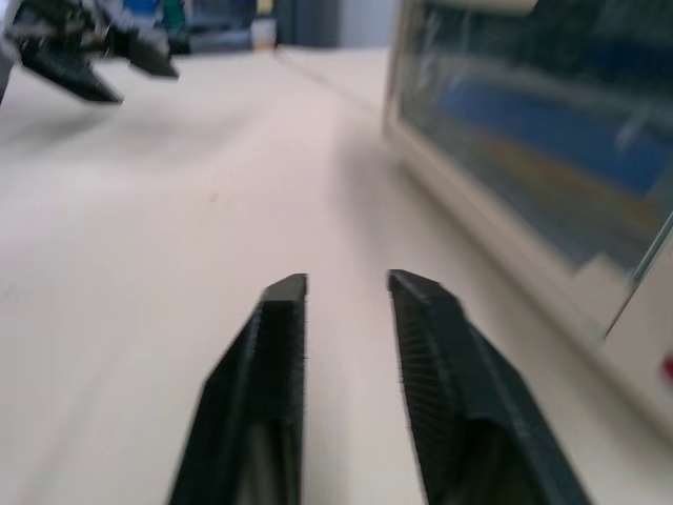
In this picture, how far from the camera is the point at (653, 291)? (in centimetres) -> Looks like 14.1 centimetres.
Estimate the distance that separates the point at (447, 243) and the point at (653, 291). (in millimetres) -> Straight line: 130 millimetres.
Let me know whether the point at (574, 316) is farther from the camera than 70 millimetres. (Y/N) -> Y
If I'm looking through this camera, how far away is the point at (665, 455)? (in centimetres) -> That's 15.3 centimetres.
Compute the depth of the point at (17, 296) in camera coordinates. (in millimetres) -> The point at (17, 296) sits about 219 millimetres away.
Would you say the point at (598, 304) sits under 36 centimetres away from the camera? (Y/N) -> Y
